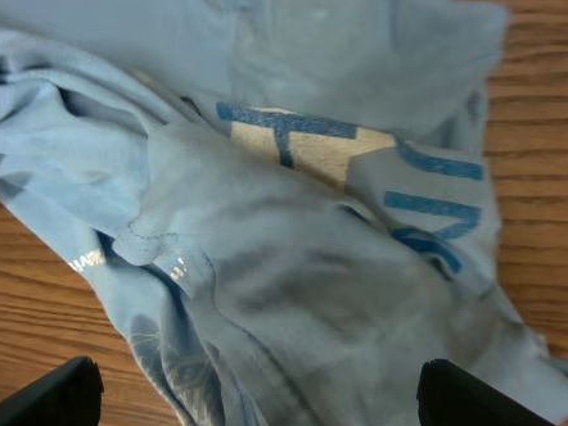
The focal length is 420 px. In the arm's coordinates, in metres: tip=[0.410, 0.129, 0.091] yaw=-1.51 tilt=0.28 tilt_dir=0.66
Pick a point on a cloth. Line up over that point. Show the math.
Cloth: pixel (285, 288)
Spot straight below the gripper: (280, 307)
Error right in the image ≈ 0.001 m
Error up in the image ≈ 0.006 m
Image right, in the arm's axes = (cos(yaw), sin(yaw)) = (cos(-1.51), sin(-1.51)) = (0.061, -0.998)
Image up, in the arm's axes = (-sin(yaw), cos(yaw)) = (0.998, 0.061)
Move = error right × image right + error up × image up = 0.001 × (0.061, -0.998) + 0.006 × (0.998, 0.061) = (0.006, -0.001) m
Target = tip + move = (0.410, 0.129) + (0.006, -0.001) = (0.416, 0.128) m
Length of the move = √(0.006² + (-0.001)²) = 0.006 m
Lined up to begin with (within 0.02 m)? 0.006 < 0.02, so yes
